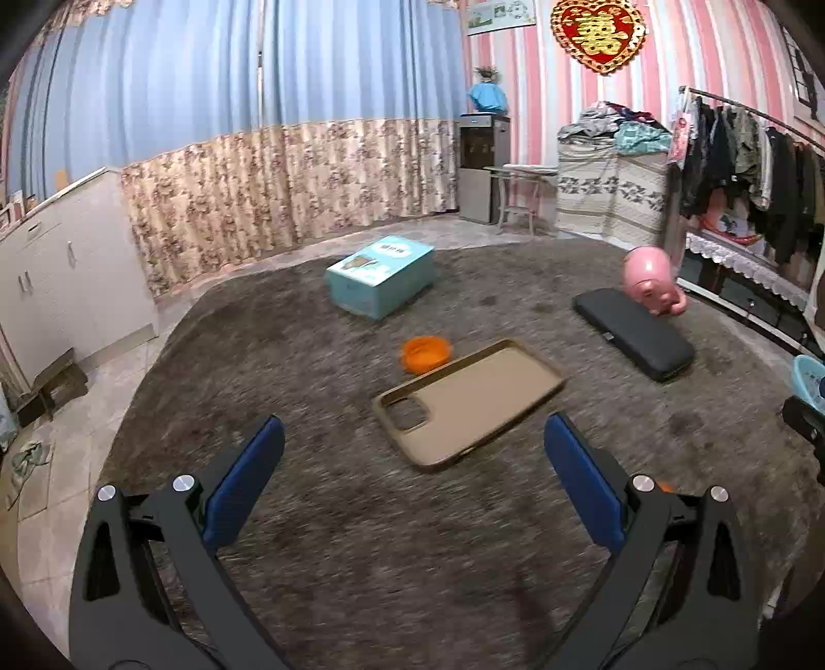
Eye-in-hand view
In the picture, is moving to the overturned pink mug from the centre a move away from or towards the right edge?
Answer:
Towards
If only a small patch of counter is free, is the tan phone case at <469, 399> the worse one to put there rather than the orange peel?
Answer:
Yes
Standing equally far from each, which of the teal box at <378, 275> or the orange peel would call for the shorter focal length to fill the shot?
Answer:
The teal box
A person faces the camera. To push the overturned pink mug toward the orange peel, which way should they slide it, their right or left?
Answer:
Right
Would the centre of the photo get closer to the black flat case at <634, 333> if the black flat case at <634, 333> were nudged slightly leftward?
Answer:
Yes
